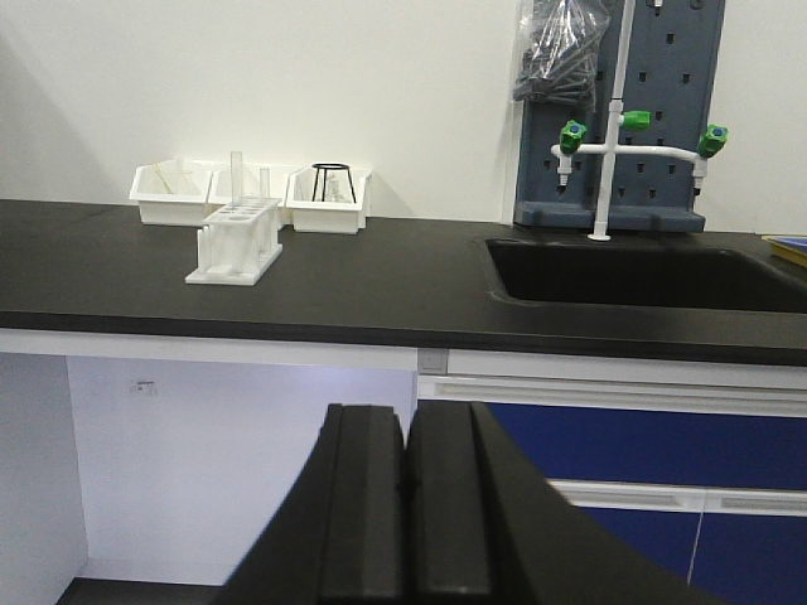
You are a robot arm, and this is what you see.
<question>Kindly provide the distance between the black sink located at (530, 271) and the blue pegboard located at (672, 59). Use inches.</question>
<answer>21.8 inches</answer>
